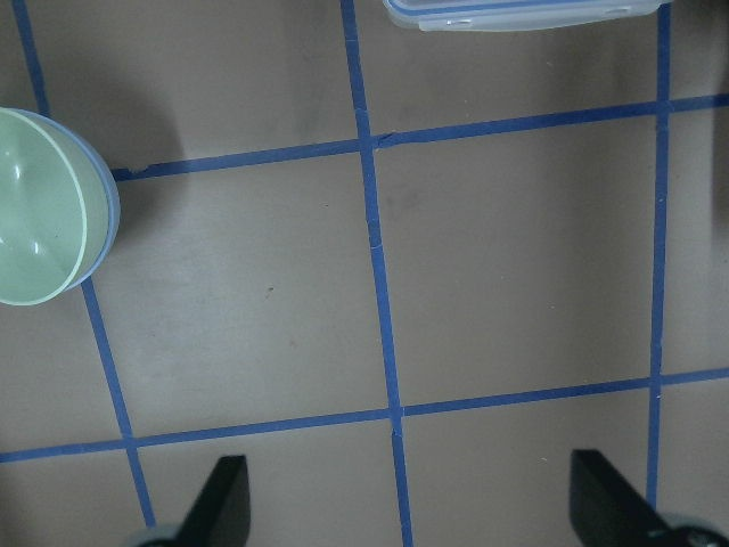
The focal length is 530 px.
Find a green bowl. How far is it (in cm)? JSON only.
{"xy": [54, 199], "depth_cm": 41.9}
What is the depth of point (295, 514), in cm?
50.5
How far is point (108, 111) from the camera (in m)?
0.41
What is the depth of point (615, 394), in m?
0.48
